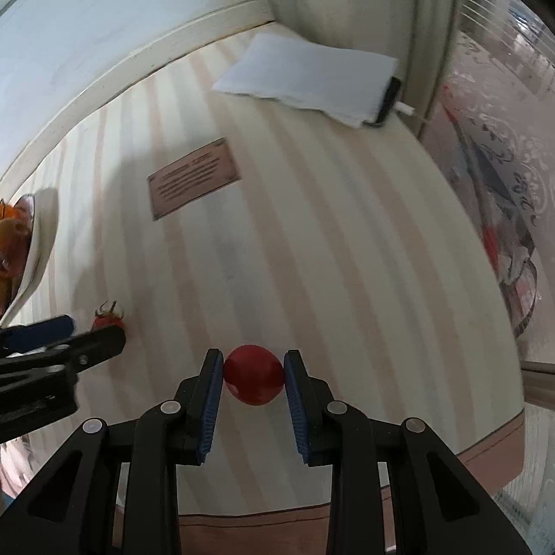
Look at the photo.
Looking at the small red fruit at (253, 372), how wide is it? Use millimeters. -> 26
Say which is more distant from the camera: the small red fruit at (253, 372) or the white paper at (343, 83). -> white paper
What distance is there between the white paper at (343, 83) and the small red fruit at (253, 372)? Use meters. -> 0.223
